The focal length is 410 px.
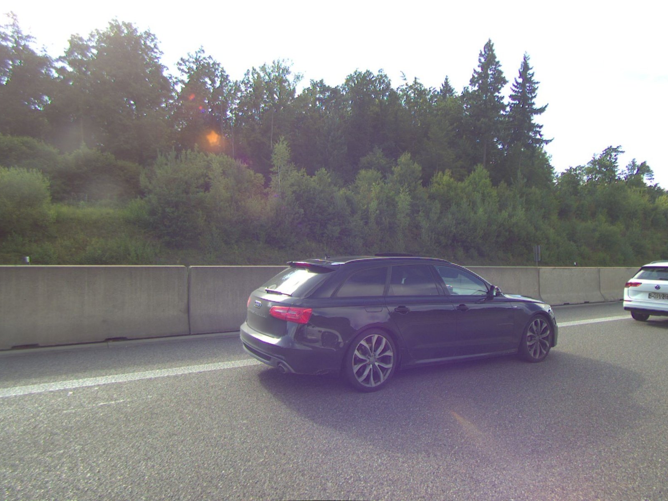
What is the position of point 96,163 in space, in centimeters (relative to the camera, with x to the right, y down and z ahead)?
(-1976, -696, 3390)

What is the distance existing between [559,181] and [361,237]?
46.3m

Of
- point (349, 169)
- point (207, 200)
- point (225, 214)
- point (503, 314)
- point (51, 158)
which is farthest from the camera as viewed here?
point (349, 169)

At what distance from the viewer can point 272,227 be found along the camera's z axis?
105 feet

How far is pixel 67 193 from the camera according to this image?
1298 inches

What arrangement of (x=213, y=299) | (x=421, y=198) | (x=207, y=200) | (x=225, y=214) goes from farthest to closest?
(x=421, y=198) > (x=207, y=200) > (x=225, y=214) > (x=213, y=299)

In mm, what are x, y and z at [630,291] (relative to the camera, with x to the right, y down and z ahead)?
(6885, 909, 9687)

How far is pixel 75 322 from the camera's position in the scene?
635 cm

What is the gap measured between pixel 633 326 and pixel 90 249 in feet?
85.5

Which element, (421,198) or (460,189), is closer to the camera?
(421,198)

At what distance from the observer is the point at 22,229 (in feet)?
78.1

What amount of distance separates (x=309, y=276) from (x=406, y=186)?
4262 centimetres

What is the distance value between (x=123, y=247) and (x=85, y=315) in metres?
21.9

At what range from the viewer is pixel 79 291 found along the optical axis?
21.2 feet

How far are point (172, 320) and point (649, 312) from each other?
33.2 ft

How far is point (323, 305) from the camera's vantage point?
4338mm

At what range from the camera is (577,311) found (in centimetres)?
1114

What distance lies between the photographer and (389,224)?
137 ft

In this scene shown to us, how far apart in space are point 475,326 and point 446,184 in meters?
45.9

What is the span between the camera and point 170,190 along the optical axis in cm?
2763

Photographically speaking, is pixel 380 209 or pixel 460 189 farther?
pixel 460 189

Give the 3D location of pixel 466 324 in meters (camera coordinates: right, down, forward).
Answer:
(1.67, 0.89, 5.19)

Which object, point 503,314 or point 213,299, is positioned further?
point 213,299
